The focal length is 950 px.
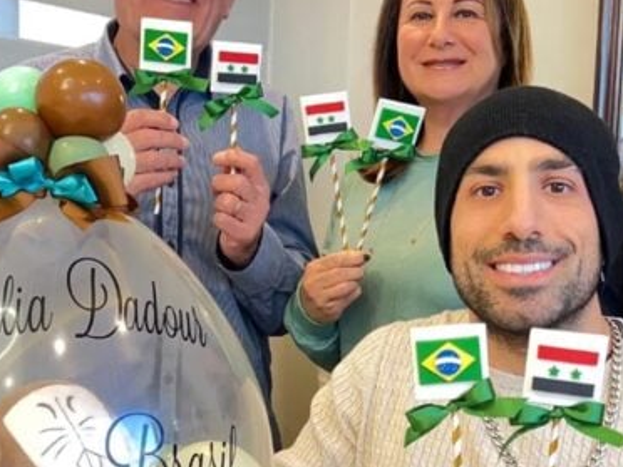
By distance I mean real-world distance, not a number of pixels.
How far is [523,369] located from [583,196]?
7.9 inches

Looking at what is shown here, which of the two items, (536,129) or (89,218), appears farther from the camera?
(536,129)

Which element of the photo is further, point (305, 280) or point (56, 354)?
point (305, 280)

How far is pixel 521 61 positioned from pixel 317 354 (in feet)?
1.91

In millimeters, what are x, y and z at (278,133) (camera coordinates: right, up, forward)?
(-55, 171, 1616)

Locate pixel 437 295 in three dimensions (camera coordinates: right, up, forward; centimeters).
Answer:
(18, -9, 136)

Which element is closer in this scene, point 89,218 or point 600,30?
point 89,218

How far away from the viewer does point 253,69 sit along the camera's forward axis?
1.35m

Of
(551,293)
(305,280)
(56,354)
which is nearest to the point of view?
(56,354)

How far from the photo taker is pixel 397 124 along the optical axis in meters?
1.43

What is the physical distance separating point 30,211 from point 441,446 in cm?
53

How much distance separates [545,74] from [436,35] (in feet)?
2.29

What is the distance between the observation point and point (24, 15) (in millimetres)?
1809

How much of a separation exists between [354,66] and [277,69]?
0.85ft

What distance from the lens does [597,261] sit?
39.8 inches

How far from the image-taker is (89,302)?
71 centimetres

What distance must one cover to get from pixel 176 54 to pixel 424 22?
43 centimetres

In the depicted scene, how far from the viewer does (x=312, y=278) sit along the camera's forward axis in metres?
1.38

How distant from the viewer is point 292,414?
7.77 feet

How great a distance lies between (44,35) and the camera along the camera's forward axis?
1847mm

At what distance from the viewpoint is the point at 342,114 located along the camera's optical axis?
1.41 metres

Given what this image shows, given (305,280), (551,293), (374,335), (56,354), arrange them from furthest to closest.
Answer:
(305,280), (374,335), (551,293), (56,354)

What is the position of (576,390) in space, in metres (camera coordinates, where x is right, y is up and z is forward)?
(0.22, -0.13, 0.79)
